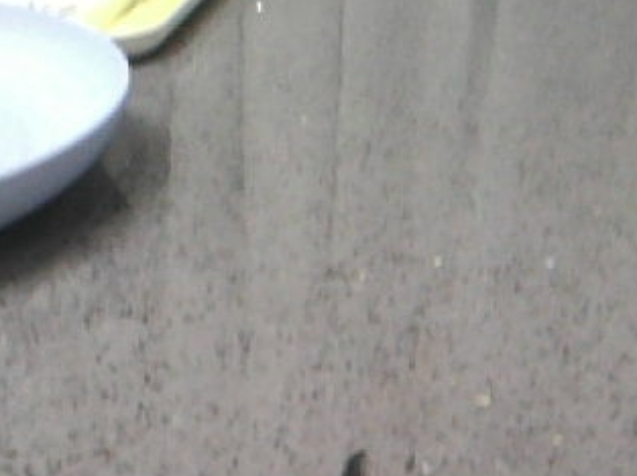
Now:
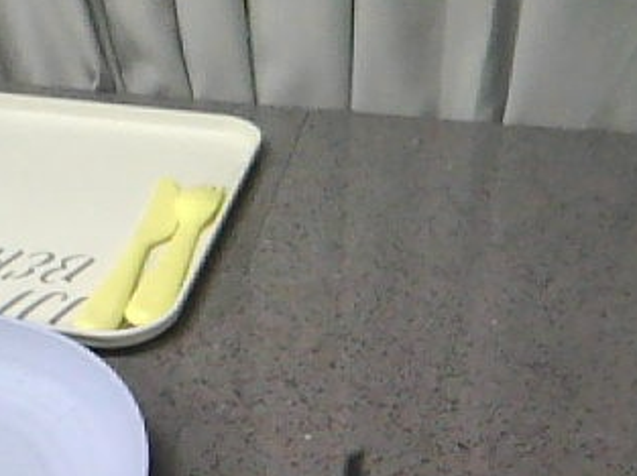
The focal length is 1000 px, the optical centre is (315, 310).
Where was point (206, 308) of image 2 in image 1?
[192, 41]
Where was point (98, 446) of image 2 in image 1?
[71, 99]
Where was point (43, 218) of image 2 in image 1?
out of view
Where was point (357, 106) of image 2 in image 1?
out of view
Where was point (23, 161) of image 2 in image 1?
out of view
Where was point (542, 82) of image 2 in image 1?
out of view
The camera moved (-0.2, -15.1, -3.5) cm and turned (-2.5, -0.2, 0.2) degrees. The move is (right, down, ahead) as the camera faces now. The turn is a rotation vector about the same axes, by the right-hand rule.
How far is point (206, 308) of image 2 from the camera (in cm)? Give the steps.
Match in image 1: (192, 41)
Lens distortion: small
Corrected for the turn = (192, 41) rotated by (2.5, 0.2, -0.2) degrees = (193, -6)
Parallax in y = -6 - 308 = -314 px
Pixels from centre = -6 - 310 = -316 px
Depth = (focal length * move down - pixels from centre * move ahead) / parallax = (1000 * (-15.1) - (-316) * (-3.5)) / (-314) = (-15100 - 1106) / (-314) = -16206 / (-314) = 51.6 cm
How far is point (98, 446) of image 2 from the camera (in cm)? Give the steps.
Match in image 1: (71, 99)
Lens distortion: small
Corrected for the turn = (71, 99) rotated by (2.5, 0.2, -0.2) degrees = (71, 54)
Parallax in y = 54 - 446 = -392 px
Pixels from centre = 54 - 310 = -256 px
Depth = (focal length * move down - pixels from centre * move ahead) / parallax = (1000 * (-15.1) - (-256) * (-3.5)) / (-392) = (-15100 - 896) / (-392) = -15996 / (-392) = 40.8 cm
